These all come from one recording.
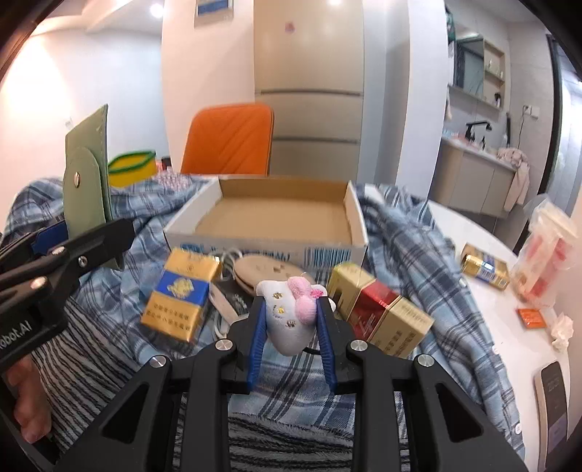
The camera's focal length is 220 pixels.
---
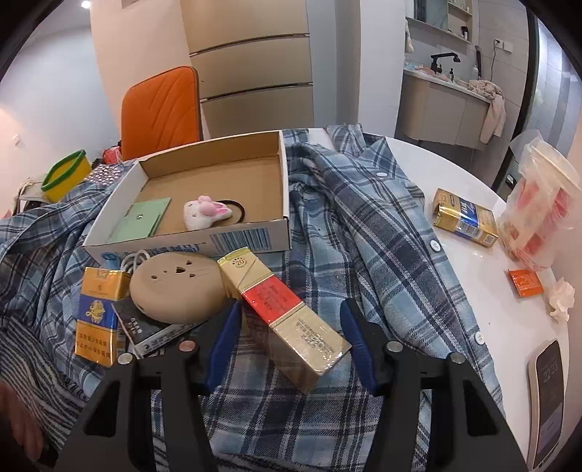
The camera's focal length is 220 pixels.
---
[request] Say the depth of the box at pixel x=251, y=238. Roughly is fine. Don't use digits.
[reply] eighteen centimetres
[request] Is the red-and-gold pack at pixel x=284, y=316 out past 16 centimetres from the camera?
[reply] no
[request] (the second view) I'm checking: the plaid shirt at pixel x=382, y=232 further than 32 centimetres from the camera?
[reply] no
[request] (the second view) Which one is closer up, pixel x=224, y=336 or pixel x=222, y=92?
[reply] pixel x=224, y=336
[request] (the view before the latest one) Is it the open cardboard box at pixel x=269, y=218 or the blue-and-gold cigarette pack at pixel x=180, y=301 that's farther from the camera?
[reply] the open cardboard box
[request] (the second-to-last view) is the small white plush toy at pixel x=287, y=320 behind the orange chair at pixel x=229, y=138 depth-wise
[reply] no
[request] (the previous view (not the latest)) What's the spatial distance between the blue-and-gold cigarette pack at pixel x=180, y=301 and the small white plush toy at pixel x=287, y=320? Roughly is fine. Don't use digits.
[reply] twelve centimetres
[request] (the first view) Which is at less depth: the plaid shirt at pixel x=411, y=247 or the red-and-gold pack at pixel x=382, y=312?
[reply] the red-and-gold pack
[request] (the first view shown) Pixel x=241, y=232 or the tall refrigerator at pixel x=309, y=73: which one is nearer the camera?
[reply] pixel x=241, y=232
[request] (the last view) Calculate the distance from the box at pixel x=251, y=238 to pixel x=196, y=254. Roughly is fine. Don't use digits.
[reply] five centimetres
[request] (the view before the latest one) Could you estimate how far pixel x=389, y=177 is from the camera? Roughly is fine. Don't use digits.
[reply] one hundred twenty-six centimetres
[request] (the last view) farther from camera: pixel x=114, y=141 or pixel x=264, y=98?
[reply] pixel x=114, y=141
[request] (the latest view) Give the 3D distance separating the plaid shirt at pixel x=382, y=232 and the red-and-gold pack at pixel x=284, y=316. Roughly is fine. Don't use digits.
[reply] eleven centimetres
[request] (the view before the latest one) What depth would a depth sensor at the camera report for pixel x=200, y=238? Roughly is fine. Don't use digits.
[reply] twenty-five centimetres
